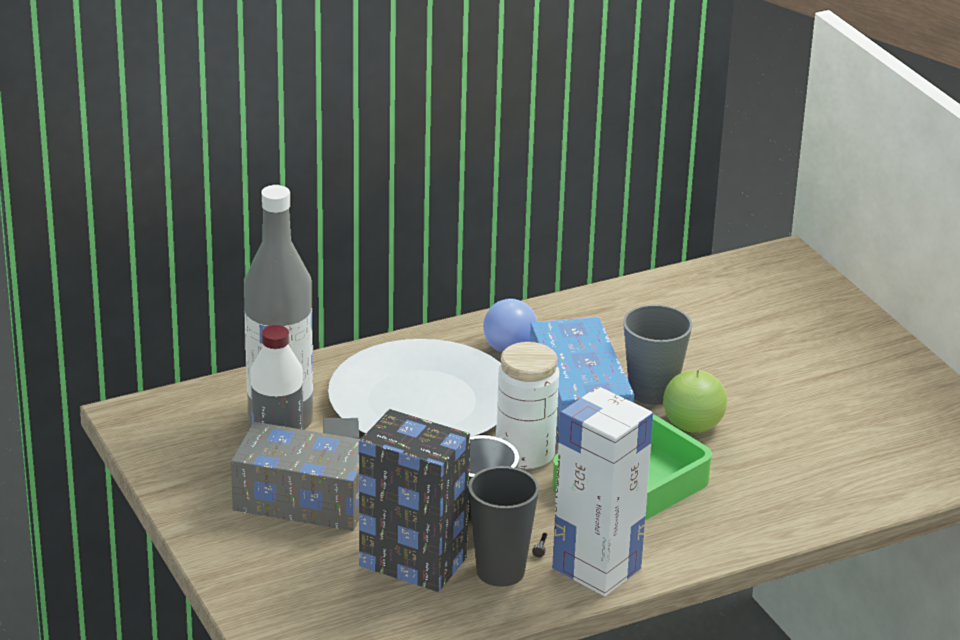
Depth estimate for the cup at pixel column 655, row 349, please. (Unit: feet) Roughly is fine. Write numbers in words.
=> Nine feet
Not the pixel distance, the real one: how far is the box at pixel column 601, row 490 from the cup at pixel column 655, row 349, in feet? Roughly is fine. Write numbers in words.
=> One foot
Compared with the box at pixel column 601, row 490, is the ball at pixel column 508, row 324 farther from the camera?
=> Yes
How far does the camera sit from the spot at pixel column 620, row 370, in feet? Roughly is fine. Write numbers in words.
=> Nine feet
